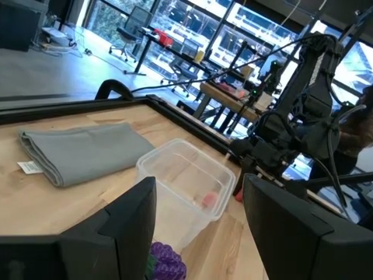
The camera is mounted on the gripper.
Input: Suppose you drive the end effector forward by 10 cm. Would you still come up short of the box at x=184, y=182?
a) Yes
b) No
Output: a
